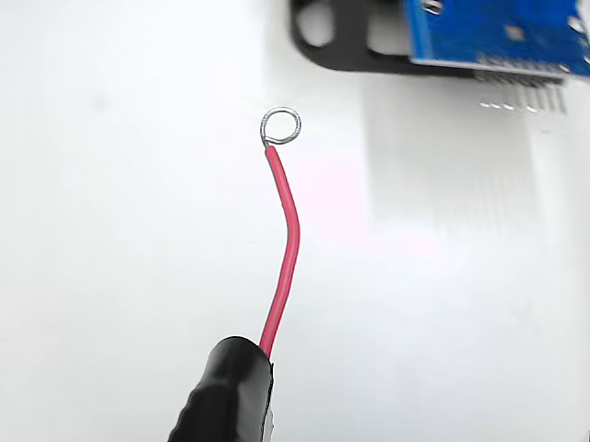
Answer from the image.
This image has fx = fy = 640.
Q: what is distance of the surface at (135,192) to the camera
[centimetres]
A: 30.6 cm
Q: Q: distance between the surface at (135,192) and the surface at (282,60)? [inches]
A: 4.2 in
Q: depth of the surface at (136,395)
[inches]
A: 10.4 in
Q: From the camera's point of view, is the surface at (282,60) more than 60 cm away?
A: no
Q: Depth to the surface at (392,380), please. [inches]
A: 10.5 in
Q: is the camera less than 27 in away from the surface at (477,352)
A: yes
